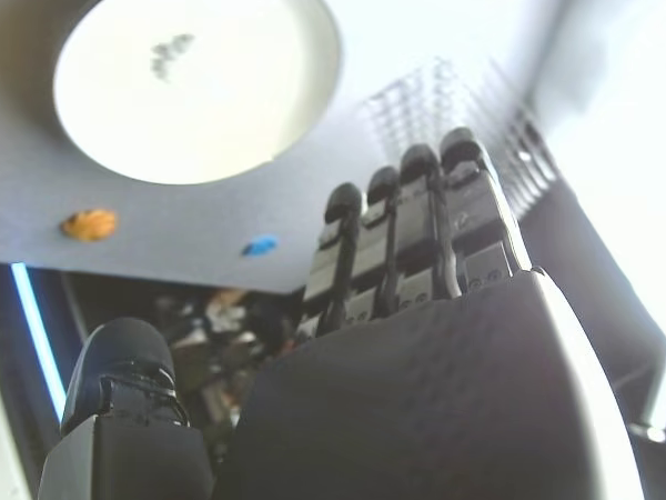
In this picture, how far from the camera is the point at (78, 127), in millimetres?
approximately 229mm
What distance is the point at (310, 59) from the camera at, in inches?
approximately 11.9in
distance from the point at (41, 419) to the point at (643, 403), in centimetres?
approximately 91.5cm
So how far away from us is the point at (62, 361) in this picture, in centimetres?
approximately 57.5cm
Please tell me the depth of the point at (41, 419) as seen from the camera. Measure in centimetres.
approximately 49.1cm
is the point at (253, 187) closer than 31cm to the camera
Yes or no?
no
